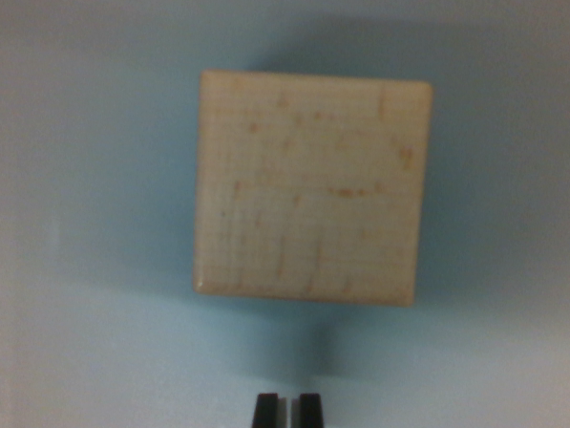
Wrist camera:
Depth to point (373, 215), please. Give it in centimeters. 11.4 cm.
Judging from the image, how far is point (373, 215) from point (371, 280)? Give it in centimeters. 1.3 cm.
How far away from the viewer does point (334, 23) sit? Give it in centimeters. 15.1 cm.
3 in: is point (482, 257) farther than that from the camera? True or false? True.
